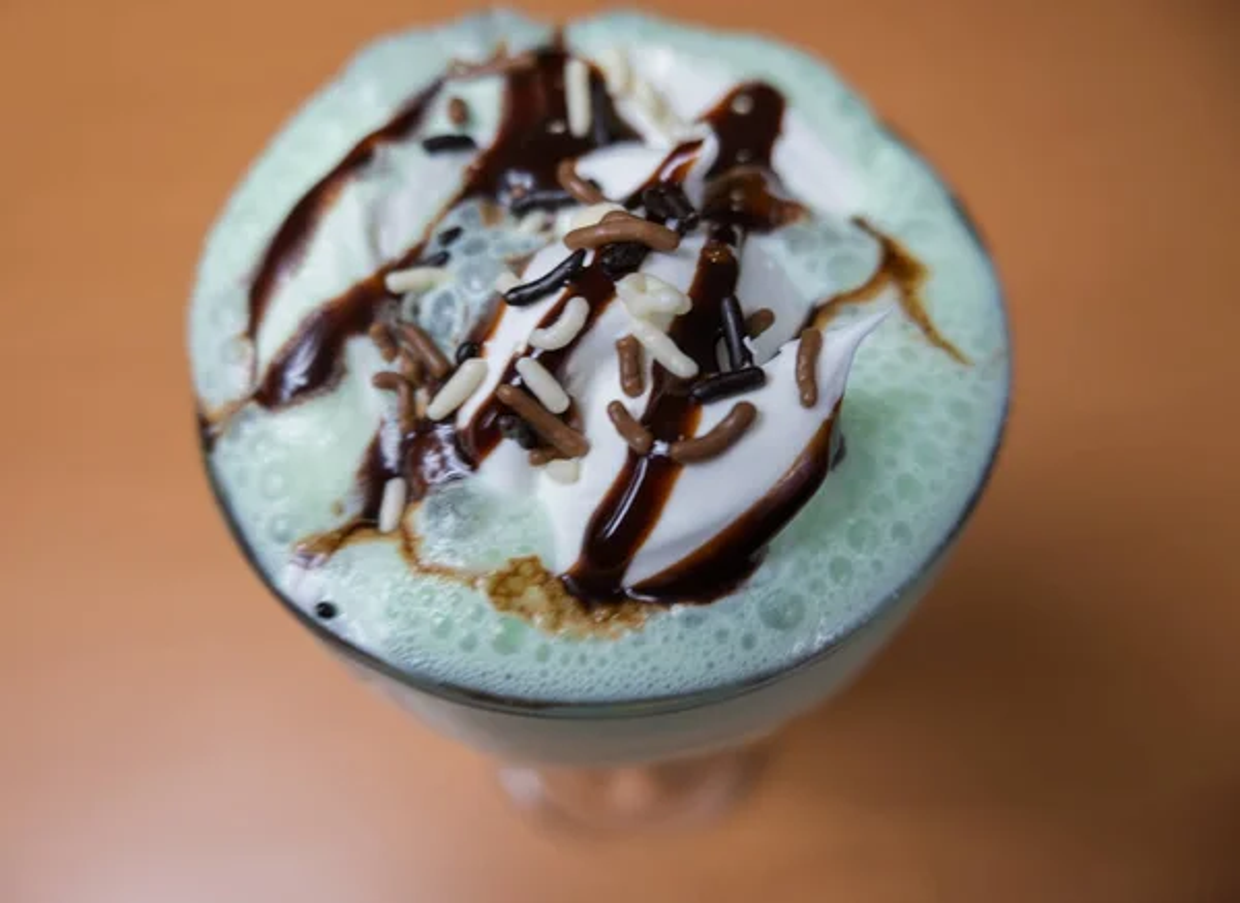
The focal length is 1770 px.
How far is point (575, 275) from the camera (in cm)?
18.1
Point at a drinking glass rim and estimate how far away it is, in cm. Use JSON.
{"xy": [670, 699], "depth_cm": 17.2}
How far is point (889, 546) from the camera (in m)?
0.18
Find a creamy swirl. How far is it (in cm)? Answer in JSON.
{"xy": [569, 319], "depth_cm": 17.8}
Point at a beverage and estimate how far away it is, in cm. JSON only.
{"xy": [544, 459], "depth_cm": 17.8}
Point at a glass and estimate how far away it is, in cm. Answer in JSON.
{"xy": [635, 734], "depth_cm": 18.2}
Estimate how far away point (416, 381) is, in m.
0.19
